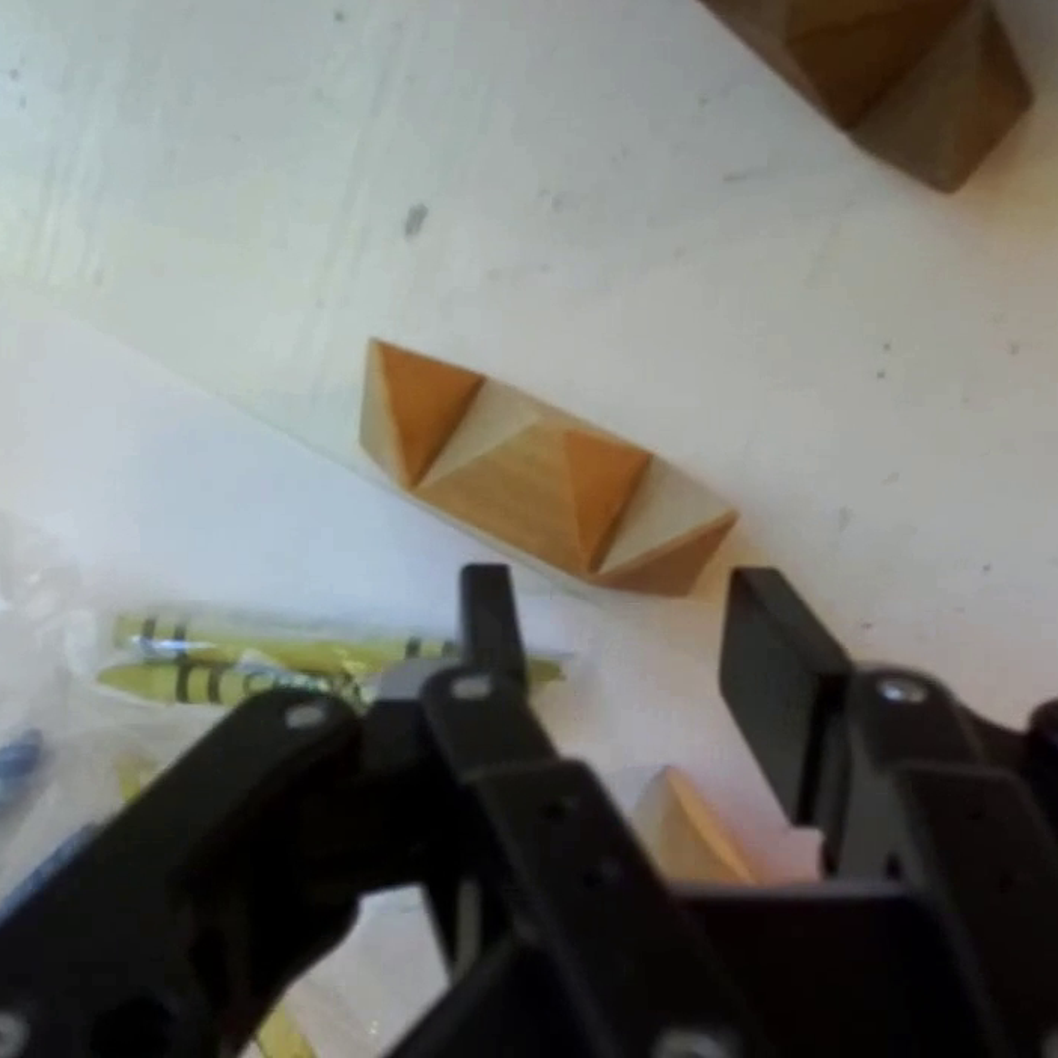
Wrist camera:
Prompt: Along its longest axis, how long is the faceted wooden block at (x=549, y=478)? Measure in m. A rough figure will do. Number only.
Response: 0.06

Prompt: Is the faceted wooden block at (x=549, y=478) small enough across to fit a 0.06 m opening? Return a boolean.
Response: True

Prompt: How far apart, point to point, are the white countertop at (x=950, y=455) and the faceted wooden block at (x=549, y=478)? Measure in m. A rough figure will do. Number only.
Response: 0.06

